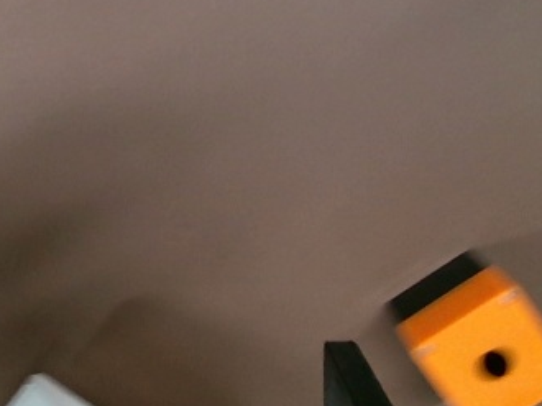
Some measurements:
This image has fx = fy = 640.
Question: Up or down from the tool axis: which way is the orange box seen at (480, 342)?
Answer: Down

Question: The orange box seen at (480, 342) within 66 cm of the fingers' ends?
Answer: Yes

